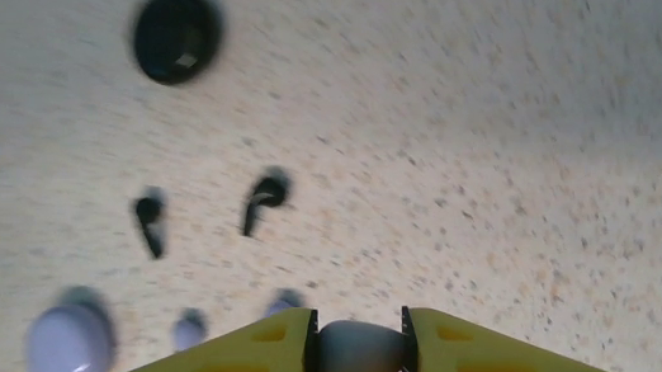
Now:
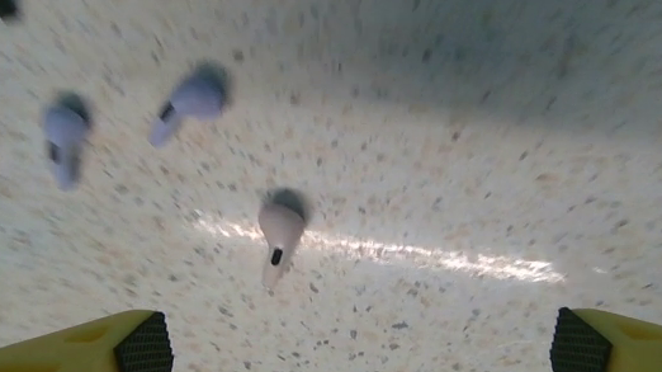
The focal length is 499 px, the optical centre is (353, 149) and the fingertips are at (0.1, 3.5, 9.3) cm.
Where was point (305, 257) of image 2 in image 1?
out of view
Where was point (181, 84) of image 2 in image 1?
[272, 305]
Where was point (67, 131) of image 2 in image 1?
[189, 339]
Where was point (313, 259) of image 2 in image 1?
out of view
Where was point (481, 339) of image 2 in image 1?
out of view
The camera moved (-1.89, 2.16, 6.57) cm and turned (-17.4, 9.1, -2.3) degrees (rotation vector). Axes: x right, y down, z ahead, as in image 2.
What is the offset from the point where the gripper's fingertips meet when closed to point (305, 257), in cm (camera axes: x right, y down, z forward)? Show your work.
In image 1: out of view, so can't triangulate
Depth by eye ≈ 17.9 cm
Right of the camera = (x - centre x) * depth / focal length = (305 - 353) * 17.9 / 499 = -1.7 cm
Down from the camera = (y - centre y) * depth / focal length = (257 - 149) * 17.9 / 499 = 3.9 cm
From the fingertips = (right, down, depth) - fingertips = (-1.7, 3.9, 17.9) - (0.1, 3.5, 9.3) = (-1.8, 0.4, 8.6) cm
Is that point where the fingertips would close? no
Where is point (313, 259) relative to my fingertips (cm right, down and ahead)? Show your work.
In image 1: out of view, so can't triangulate
Depth by eye ≈ 17.8 cm
Right of the camera = (x - centre x) * depth / focal length = (313 - 353) * 17.8 / 499 = -1.4 cm
Down from the camera = (y - centre y) * depth / focal length = (259 - 149) * 17.8 / 499 = 3.9 cm
From the fingertips = (right, down, depth) - fingertips = (-1.4, 3.9, 17.8) - (0.1, 3.5, 9.3) = (-1.5, 0.4, 8.5) cm
Is that point where the fingertips would close? no
